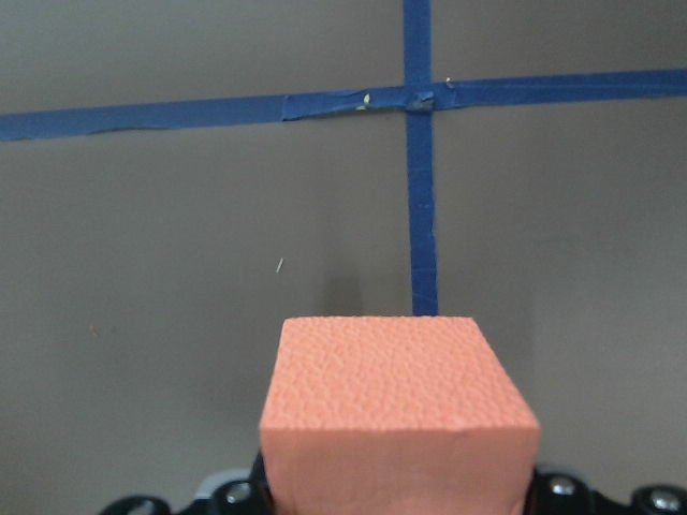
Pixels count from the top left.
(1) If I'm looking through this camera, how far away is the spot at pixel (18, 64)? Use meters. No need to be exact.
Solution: 0.18 meters.
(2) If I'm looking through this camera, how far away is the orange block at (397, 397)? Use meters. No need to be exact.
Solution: 0.12 meters.
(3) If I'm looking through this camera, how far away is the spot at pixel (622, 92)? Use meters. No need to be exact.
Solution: 0.18 meters.
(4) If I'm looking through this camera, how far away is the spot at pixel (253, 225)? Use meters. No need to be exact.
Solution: 0.19 meters.
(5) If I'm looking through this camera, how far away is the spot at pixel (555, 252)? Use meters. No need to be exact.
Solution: 0.19 meters.
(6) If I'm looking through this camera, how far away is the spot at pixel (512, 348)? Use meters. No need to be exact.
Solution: 0.19 meters.
